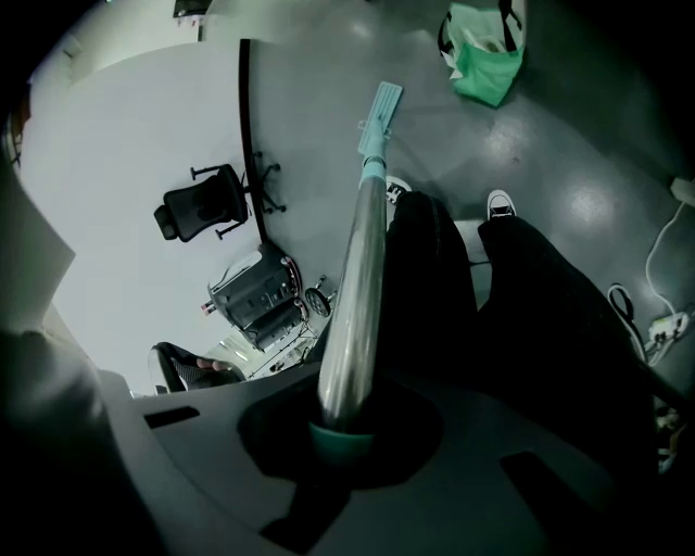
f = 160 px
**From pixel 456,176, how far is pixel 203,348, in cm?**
Around 361.3 cm.

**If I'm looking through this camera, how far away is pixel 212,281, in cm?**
Around 160.9 cm.

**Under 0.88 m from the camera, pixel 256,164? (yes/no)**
No.

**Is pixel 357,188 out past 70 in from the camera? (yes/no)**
No.

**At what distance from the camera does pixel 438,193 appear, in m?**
Around 0.563 m.

